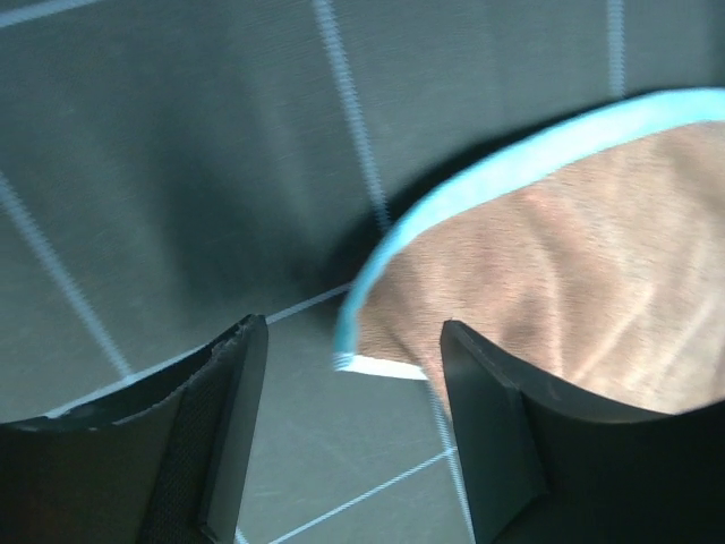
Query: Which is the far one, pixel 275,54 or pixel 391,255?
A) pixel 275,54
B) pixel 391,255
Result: B
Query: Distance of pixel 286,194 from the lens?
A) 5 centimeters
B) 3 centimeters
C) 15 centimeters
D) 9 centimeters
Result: C
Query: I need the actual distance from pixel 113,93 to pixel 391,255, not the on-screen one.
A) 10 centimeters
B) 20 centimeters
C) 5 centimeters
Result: A
